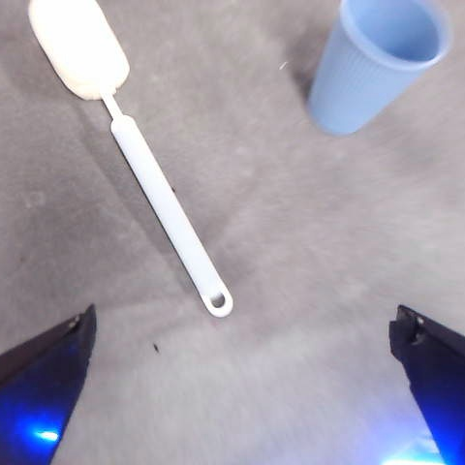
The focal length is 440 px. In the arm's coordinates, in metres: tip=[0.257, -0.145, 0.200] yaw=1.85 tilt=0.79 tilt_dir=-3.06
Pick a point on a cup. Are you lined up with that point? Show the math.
Cup: at (377, 63)
Going straight down, the gripper lands at: (196, 381)
Error right in the picture: about 0.108 m
Error up in the picture: about 0.200 m
Picture right, in the arm's axes = (cos(yaw), sin(yaw)) = (cos(1.85), sin(1.85)) = (-0.276, 0.961)
Picture up, in the arm's axes = (-sin(yaw), cos(yaw)) = (-0.961, -0.276)
Move = error right * picture right + error up * picture up = 0.108 * (-0.276, 0.961) + 0.200 * (-0.961, -0.276) = (-0.222, 0.049) m
Goal = tip + move = (0.257, -0.145) + (-0.222, 0.049) = (0.035, -0.096) m
Distance to move = sqrt((-0.222)^2 + 0.049^2) = 0.227 m
Lined up (within 0.02 m)? 0.227 >= 0.02, so no
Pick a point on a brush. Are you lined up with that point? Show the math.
Brush: at (163, 189)
Going straight down, the gripper lands at: (196, 381)
Error right in the picture: about -0.031 m
Error up in the picture: about 0.131 m
Picture right, in the arm's axes = (cos(yaw), sin(yaw)) = (cos(1.85), sin(1.85)) = (-0.276, 0.961)
Picture up, in the arm's axes = (-sin(yaw), cos(yaw)) = (-0.961, -0.276)
Move = error right * picture right + error up * picture up = -0.031 * (-0.276, 0.961) + 0.131 * (-0.961, -0.276) = (-0.117, -0.066) m
Goal = tip + move = (0.257, -0.145) + (-0.117, -0.066) = (0.140, -0.211) m
Distance to move = sqrt((-0.117)^2 + (-0.066)^2) = 0.134 m
Lined up (within 0.02 m)? 0.134 >= 0.02, so no
